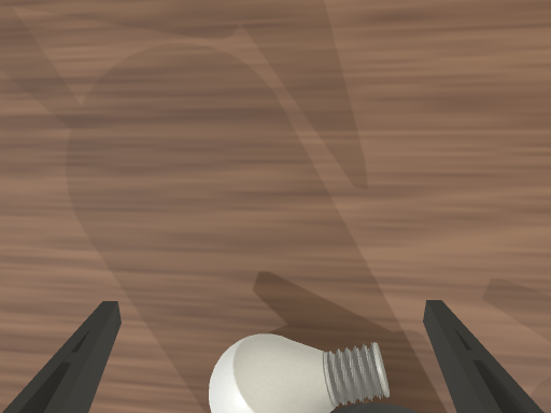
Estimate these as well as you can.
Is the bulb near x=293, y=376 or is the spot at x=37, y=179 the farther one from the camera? The spot at x=37, y=179.
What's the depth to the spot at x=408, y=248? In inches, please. 6.6 in.
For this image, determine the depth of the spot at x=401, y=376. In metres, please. 0.169 m.
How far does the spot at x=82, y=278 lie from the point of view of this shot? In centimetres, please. 19.1 cm.
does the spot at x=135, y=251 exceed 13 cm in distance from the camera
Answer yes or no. Yes.
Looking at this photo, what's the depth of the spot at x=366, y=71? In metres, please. 0.170 m.
